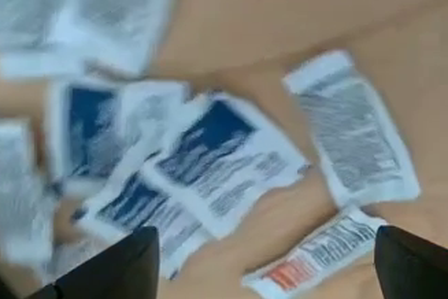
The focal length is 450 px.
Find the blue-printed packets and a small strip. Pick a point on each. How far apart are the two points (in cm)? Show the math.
Blue-printed packets: pixel (192, 166), depth ≈ 15.9 cm
Small strip: pixel (315, 254), depth ≈ 17.9 cm
Gap in the image plane ≈ 6.0 cm
Depth gap = 17.9 - 15.9 = 2.0 cm
Distance = √(gap in the image plane² + depth gap²) = √(6.0² + 2.0²) = 6.3 cm
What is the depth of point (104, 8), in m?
0.13
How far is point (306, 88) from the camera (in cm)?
14.5
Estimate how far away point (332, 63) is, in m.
0.14
